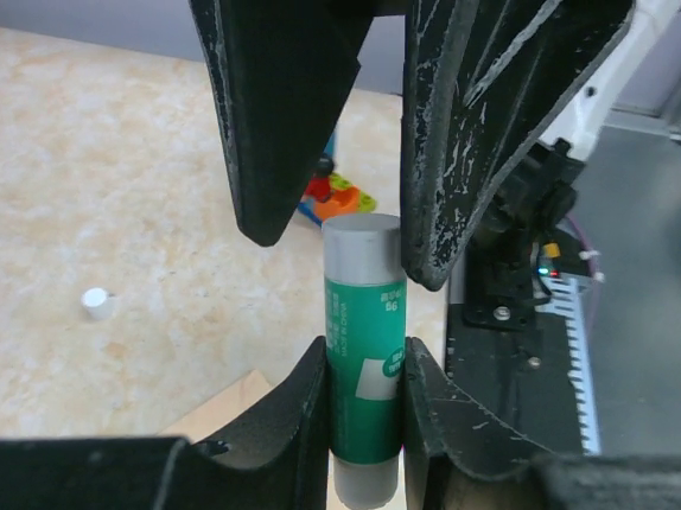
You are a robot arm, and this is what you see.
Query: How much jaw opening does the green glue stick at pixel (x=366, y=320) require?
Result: To grasp the green glue stick at pixel (x=366, y=320), the gripper must open about 1.8 centimeters.
